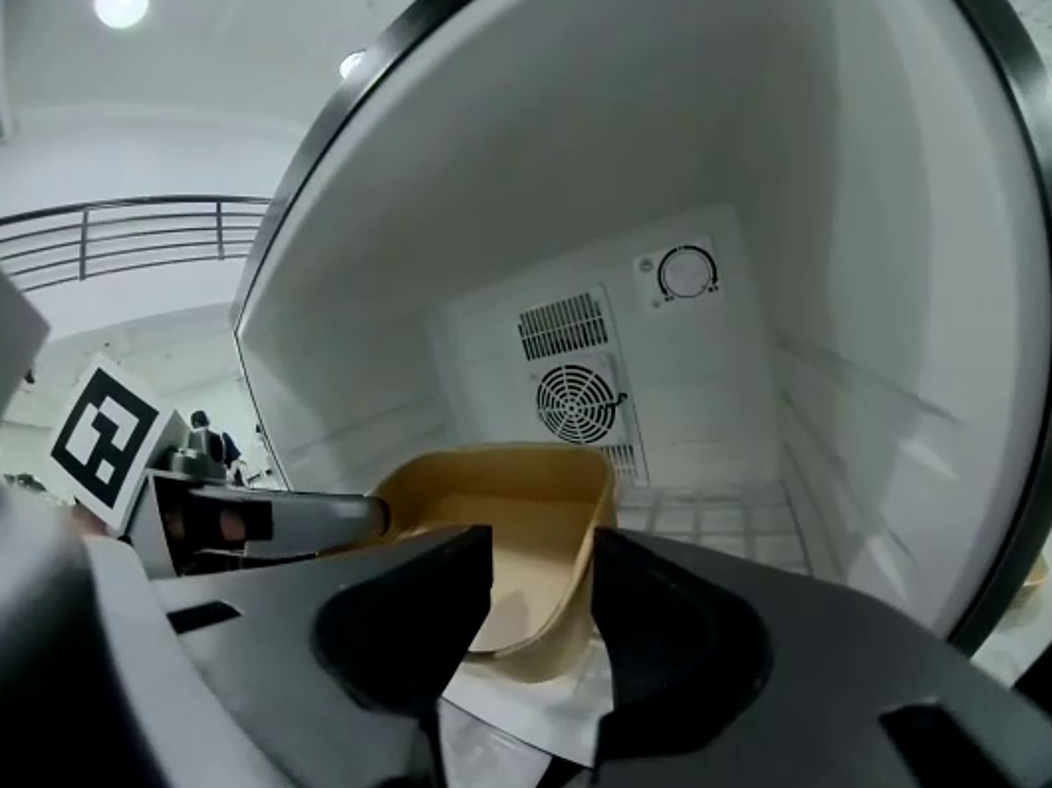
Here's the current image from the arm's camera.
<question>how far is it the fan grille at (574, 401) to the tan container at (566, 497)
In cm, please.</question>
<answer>13.8 centimetres</answer>
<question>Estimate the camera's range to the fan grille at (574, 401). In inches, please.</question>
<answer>10.9 inches</answer>
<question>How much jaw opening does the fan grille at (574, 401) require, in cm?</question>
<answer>8.1 centimetres</answer>
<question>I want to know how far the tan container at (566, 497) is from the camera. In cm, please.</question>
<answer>14.5 centimetres</answer>
